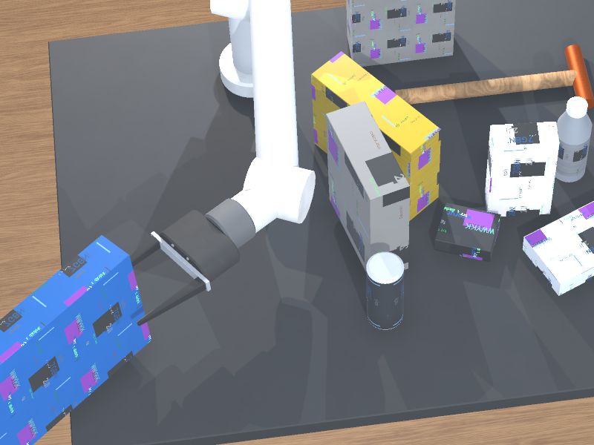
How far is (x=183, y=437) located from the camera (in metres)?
2.575

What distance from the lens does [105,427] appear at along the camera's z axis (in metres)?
2.589

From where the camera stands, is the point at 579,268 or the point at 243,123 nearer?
the point at 579,268

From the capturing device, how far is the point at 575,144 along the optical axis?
2.711m

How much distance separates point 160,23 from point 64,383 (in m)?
1.741

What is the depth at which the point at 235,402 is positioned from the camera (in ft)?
8.540

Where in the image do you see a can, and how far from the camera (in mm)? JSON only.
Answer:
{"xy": [384, 290], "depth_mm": 2566}

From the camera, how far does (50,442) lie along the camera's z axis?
3.549 metres

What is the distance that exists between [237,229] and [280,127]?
16.9 cm

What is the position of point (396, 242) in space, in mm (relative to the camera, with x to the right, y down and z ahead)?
(143, 29, 2645)

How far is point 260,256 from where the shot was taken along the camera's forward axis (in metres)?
2.739

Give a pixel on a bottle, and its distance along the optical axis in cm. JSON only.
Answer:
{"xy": [573, 140], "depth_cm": 270.4}

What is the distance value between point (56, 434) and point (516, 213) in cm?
120.7

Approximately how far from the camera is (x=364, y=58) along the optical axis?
2915 millimetres

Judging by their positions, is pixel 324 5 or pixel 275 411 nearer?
pixel 275 411

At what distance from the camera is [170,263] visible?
273.8cm

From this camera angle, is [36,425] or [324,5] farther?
[324,5]

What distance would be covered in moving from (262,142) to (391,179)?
0.220 metres

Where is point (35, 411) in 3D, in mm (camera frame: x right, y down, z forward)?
(-357, 258, 2503)
